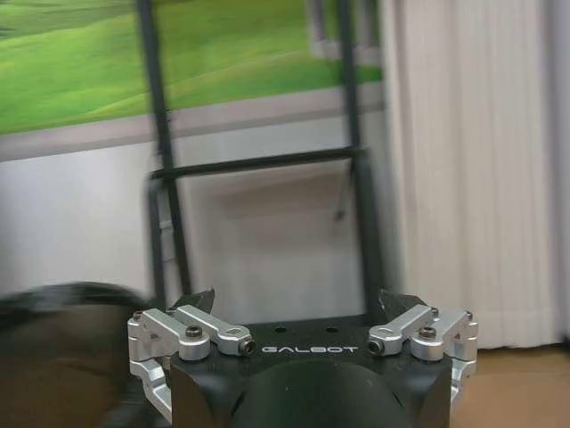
Tell me the distance between the camera and the surface at 122,176. In centimeters, please. Return JSON.
Answer: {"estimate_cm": 113.5}
Tell me how far into the scene the surface at 336,50 sits, measured from the camera. In centimeters, please. Return JSON.
Answer: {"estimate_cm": 101.5}
How far is the surface at 72,119 to the surface at 336,50 (centimeters)? Return JSON.
Answer: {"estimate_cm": 86.2}
How much distance lies between the surface at 122,176 and the surface at 532,234, point to point (centimeters)? Return JSON.
Answer: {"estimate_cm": 120.1}
At what distance from the camera does the surface at 72,119 appear (centimeters)? Return JSON.
Answer: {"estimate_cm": 112.4}
Estimate, in the real 3D scene, the distance from the surface at 403,19 to the surface at 281,148. In centimeters, please. Return JSON.
Answer: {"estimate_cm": 46.3}
Checking: how far is the surface at 532,234 from my camera right now (centimeters)? Return JSON.
Answer: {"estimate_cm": 88.6}
Measure how much further back the surface at 119,198 is relative to the surface at 403,19. In centimeters, please. Return JSON.
Answer: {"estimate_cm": 29.1}
